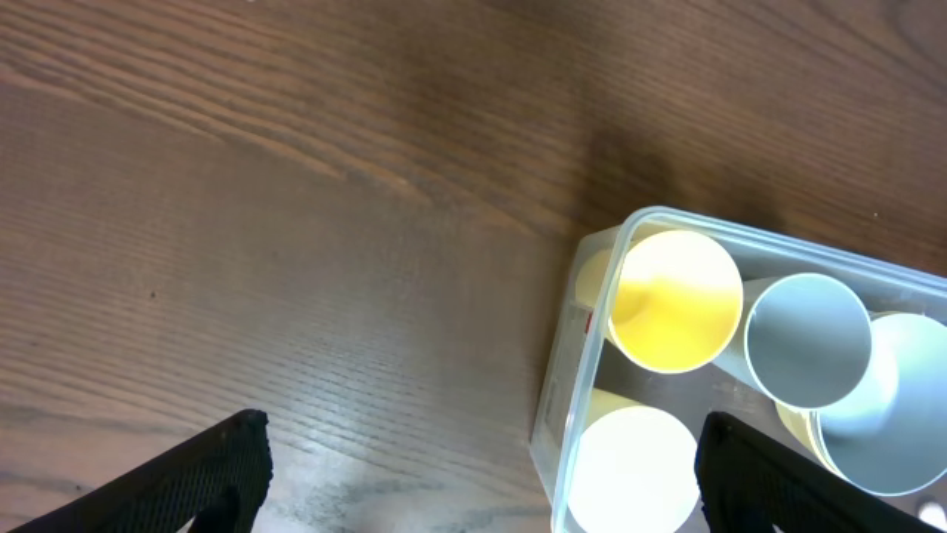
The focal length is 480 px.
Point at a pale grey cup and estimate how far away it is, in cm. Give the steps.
Position in the image: (796, 354)
Edge pixels: (776, 400), (825, 276)
Size in pixels = √((825 − 776)² + (400 − 276)²) = 133 px
Physical size ≈ 7.7 cm
Distance = focal length × physical size / size in pixels = 480 × 7.7 / 133 = 27.8 cm
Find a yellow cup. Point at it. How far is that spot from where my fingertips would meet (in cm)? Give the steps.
Where the fingertips would meet: pixel (473, 437), depth ≈ 9.5 cm
Yellow cup: pixel (678, 296), depth ≈ 30.2 cm
Ahead = object depth − fingertip depth = 30.2 − 9.5 = 20.7 cm
Right of the fingertips ≈ 12.7 cm
Down from the fingertips ≈ -1.5 cm
Straight-line distance = √(ahead² + right² + down²) = √(20.7² + 12.7² + (-1.5)²) = 24.3 cm
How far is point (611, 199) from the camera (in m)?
0.340
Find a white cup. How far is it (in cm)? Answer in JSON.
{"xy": [632, 495], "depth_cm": 25.2}
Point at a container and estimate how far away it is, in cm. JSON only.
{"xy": [892, 287], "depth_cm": 27.2}
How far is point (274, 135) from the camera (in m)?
0.309
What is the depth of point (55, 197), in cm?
29.3
